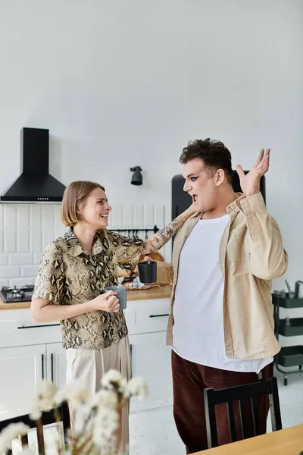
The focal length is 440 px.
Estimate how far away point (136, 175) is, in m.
3.820
